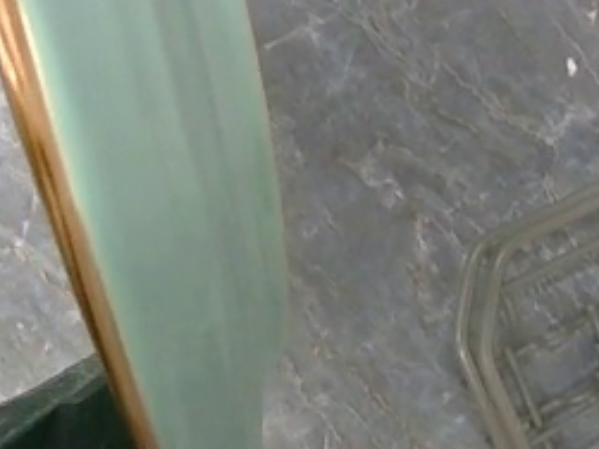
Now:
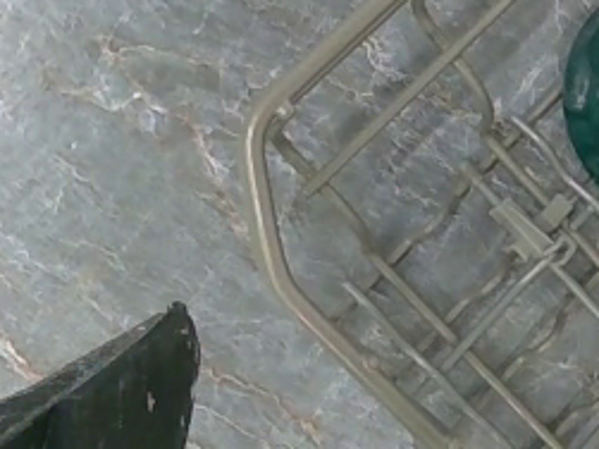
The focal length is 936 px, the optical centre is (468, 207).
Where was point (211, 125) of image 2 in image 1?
[429, 217]
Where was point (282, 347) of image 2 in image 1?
[420, 389]
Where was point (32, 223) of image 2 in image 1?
[290, 243]
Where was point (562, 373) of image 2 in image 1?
out of view
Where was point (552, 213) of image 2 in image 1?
out of view
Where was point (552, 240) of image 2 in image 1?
out of view
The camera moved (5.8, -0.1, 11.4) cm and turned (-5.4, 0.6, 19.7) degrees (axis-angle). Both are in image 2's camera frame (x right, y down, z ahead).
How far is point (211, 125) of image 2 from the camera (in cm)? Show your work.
In image 1: (429, 217)
Lens distortion: small
Corrected for the turn = (429, 217) rotated by (5.4, -0.6, -19.7) degrees = (410, 145)
Parallax in x = 410 - 211 = 199 px
Pixels from centre = 410 - 468 = -58 px
Depth = (focal length * move right - pixels from centre * move ahead) / parallax = (936 * 5.8 - (-58) * 11.4) / 199 = (5428.8 - (-661.2)) / 199 = 6090 / 199 = 30.6 cm
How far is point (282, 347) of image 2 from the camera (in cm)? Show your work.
In image 1: (420, 389)
Lens distortion: small
Corrected for the turn = (420, 389) rotated by (5.4, -0.6, -19.7) degrees = (459, 308)
Parallax in x = 459 - 282 = 177 px
Pixels from centre = 459 - 468 = -9 px
Depth = (focal length * move right - pixels from centre * move ahead) / parallax = (936 * 5.8 - (-9) * 11.4) / 177 = (5428.8 - (-102.6)) / 177 = 5531.4 / 177 = 31.3 cm
